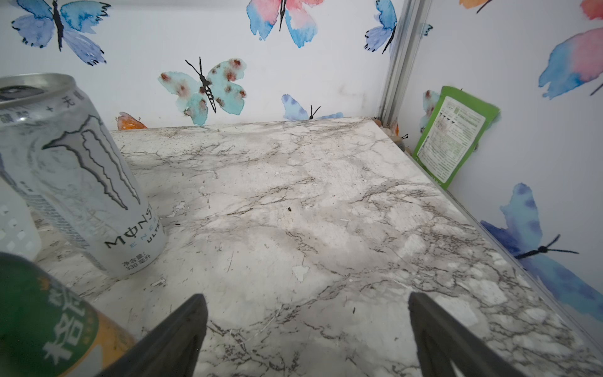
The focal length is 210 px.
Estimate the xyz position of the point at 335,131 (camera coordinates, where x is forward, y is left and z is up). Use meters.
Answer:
(0.411, -0.064, 0.101)

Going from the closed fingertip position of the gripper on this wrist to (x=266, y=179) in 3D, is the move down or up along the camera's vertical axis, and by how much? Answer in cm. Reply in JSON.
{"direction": "up", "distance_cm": 6.1}

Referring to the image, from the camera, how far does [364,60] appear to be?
1.378 feet

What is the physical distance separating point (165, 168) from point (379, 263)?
0.308m

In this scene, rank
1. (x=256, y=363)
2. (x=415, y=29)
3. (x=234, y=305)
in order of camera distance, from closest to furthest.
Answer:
(x=256, y=363) → (x=234, y=305) → (x=415, y=29)

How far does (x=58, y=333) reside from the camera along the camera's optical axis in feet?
0.296

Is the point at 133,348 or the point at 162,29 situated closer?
the point at 133,348

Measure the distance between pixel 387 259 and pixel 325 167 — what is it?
155 millimetres

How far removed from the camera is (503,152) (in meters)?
0.276

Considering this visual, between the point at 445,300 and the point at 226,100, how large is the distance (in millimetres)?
428

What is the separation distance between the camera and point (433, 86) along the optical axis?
378 mm

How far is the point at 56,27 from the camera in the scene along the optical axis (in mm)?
314

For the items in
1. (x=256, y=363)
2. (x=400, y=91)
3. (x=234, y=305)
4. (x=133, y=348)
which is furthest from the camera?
(x=400, y=91)

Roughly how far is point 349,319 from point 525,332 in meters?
0.143

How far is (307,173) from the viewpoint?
0.311 metres

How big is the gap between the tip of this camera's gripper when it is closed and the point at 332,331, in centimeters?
9.3

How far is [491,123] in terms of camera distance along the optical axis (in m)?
0.286

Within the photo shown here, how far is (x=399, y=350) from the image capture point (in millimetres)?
159

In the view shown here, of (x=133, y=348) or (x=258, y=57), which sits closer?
(x=133, y=348)

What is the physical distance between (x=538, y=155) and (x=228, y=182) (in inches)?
14.82

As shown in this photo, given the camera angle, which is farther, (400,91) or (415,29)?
(400,91)

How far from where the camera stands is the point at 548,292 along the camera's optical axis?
242 mm

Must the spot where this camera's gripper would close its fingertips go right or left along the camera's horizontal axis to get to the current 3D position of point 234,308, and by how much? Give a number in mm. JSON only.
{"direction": "left", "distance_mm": 58}

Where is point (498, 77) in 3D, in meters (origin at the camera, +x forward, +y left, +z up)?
(0.274, -0.255, 0.133)

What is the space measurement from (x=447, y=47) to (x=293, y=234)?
1.231 ft

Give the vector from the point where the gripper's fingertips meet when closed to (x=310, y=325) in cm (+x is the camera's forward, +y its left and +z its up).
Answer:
(7.4, -0.6, -5.2)

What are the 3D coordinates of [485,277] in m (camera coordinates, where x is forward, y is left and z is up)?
(0.204, -0.176, -0.081)
